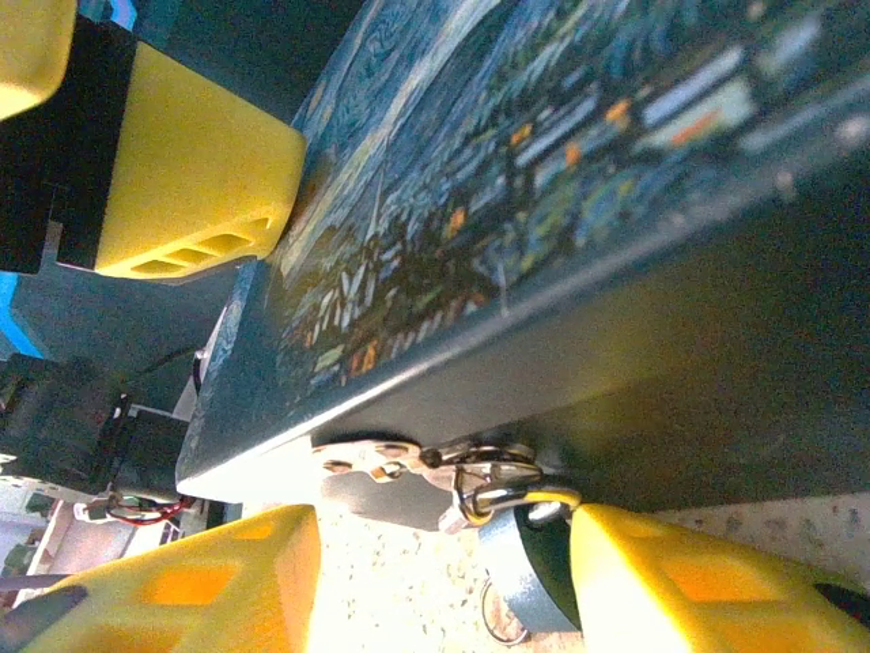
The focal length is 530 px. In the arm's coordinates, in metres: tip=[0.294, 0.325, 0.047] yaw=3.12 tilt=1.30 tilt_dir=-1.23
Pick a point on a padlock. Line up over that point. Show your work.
Padlock: at (524, 565)
Going straight down, the gripper lands at: (525, 548)
Offset right in the picture ≈ -0.001 m
Offset up in the picture ≈ -0.003 m
Picture right, in the arm's axes = (cos(yaw), sin(yaw)) = (cos(3.12), sin(3.12)) = (-1.000, 0.022)
Picture up, in the arm's axes = (-sin(yaw), cos(yaw)) = (-0.022, -1.000)
Move = offset right · picture right + offset up · picture up = -0.001 · (-1.000, 0.022) + (-0.003) · (-0.022, -1.000) = (0.001, 0.003) m
Goal = tip + move = (0.294, 0.325) + (0.001, 0.003) = (0.295, 0.328) m
Length of the move = √(0.001² + 0.003²) = 0.003 m
Lined up before moving (within 0.02 m)? 0.003 < 0.02, so yes
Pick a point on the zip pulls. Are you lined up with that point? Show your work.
Zip pulls: at (509, 498)
Going straight down, the gripper lands at: (525, 548)
Offset right in the picture ≈ 0.016 m (measured parallel to the ground, though from here the point appears left of the landing spot)
Offset up in the picture ≈ 0.001 m
Picture right, in the arm's axes = (cos(yaw), sin(yaw)) = (cos(3.12), sin(3.12)) = (-1.000, 0.022)
Picture up, in the arm's axes = (-sin(yaw), cos(yaw)) = (-0.022, -1.000)
Move = offset right · picture right + offset up · picture up = 0.016 · (-1.000, 0.022) + 0.001 · (-0.022, -1.000) = (-0.016, -0.001) m
Goal = tip + move = (0.294, 0.325) + (-0.016, -0.001) = (0.278, 0.324) m
Length of the move = √((-0.016)² + (-0.001)²) = 0.016 m
Lined up (within 0.02 m)? 0.016 < 0.02, so yes
